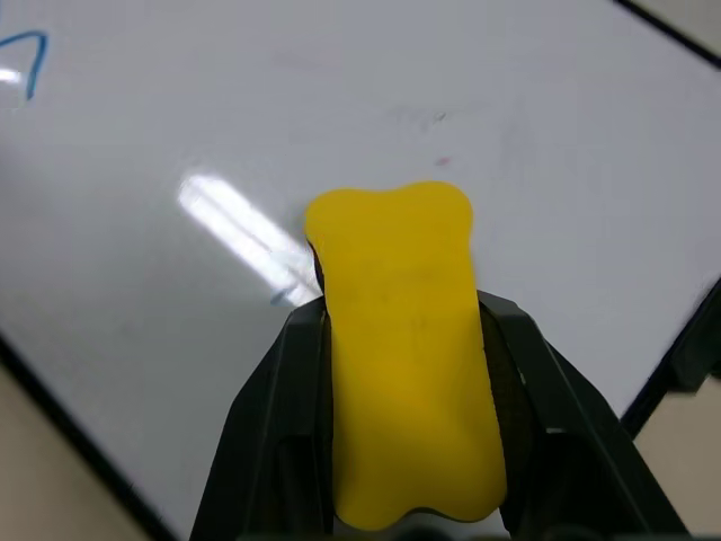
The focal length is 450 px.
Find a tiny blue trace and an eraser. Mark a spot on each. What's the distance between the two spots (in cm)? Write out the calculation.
Tiny blue trace: at (283, 295), depth ≈ 12.2 cm
Eraser: at (406, 351), depth ≈ 8.3 cm
Gap in the image plane ≈ 3.0 cm
Depth gap = 12.2 - 8.3 = 3.9 cm
Total distance = sqrt(gap in the image plane^2 + depth gap^2) = sqrt(3.0^2 + 3.9^2) = 4.9 cm
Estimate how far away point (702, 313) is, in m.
0.123
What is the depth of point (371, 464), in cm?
7.5
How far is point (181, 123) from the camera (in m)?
0.132
